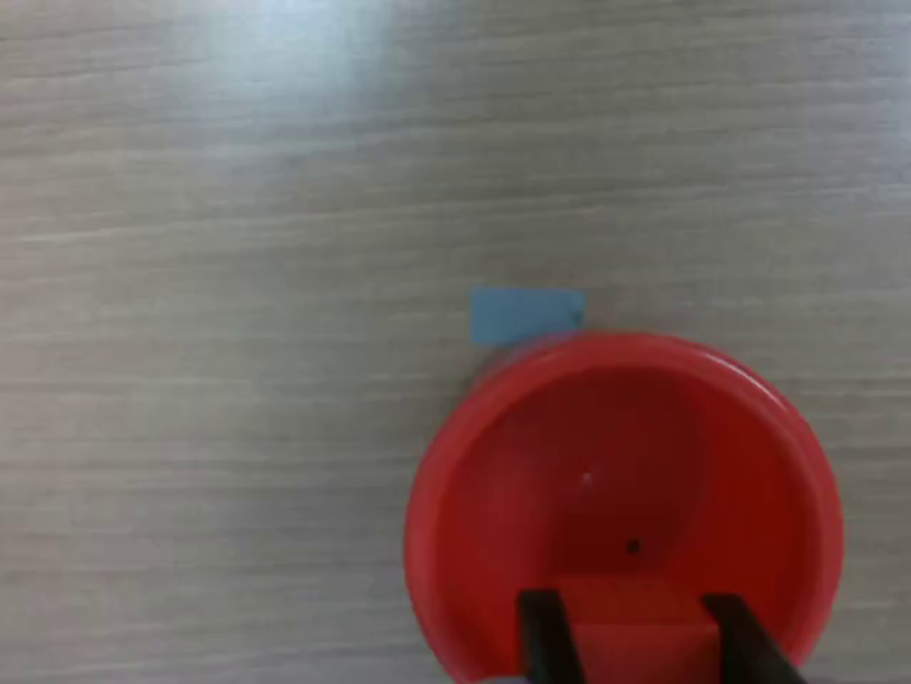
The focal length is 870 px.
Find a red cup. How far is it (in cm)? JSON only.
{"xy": [608, 455], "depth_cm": 25.7}
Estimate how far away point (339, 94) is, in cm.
24.9
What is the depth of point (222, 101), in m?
0.249
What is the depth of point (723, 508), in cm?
24.4
